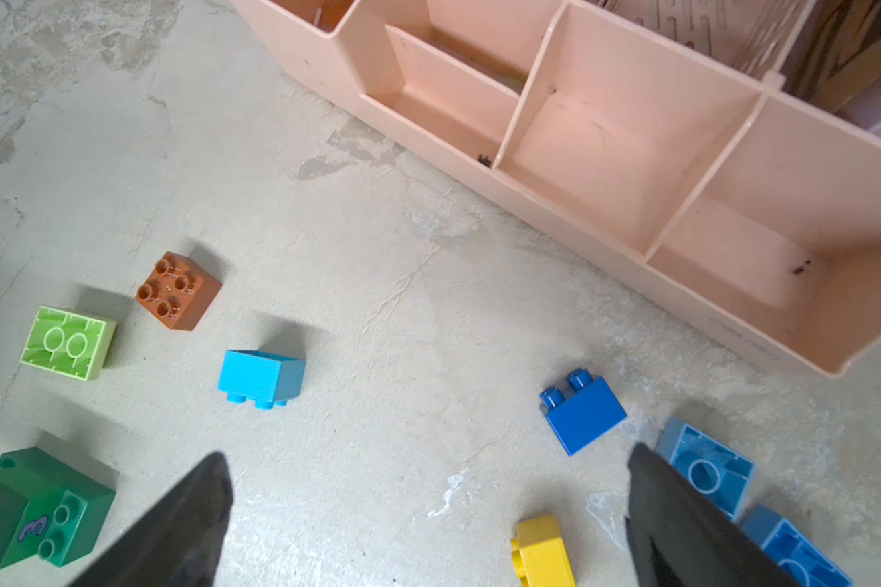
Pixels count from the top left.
Relative to the hand, does the pink desk organizer at 629,150 fall on the left or right?
A) right
B) left
A

Along the tool's pointing axis, how far past the tip is the pink desk organizer at 629,150?
A) 0.243 meters
B) 0.160 meters
B

How far do you have to raise or lower the gripper, in its own frame, to point straight at the pink desk organizer at 629,150?
A) up by 0.021 meters
B) down by 0.021 meters
A

